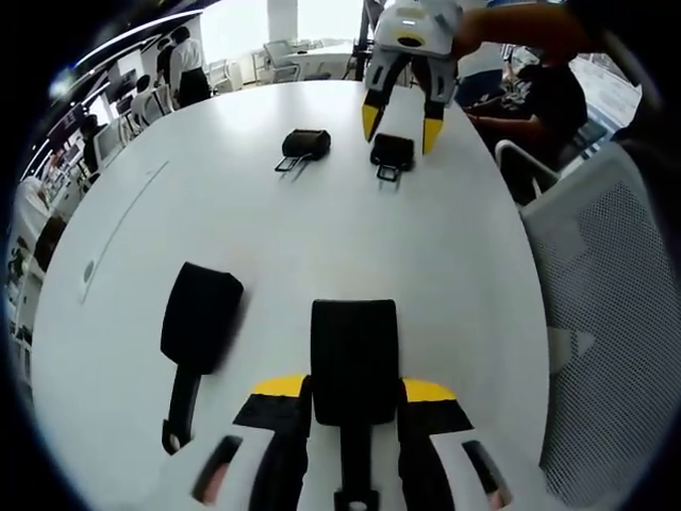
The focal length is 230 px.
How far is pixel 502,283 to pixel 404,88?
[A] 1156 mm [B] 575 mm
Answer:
[B] 575 mm
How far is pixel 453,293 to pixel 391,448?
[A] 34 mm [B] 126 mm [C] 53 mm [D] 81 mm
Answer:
[B] 126 mm
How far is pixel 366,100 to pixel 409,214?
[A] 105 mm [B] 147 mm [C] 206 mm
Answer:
[B] 147 mm
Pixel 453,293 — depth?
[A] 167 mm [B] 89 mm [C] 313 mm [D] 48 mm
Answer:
[A] 167 mm
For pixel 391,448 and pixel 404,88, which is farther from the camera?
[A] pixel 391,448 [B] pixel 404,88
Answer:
[B] pixel 404,88
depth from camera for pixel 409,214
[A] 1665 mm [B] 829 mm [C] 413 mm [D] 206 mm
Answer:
[D] 206 mm
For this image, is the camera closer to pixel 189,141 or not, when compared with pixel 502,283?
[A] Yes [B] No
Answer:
[B] No
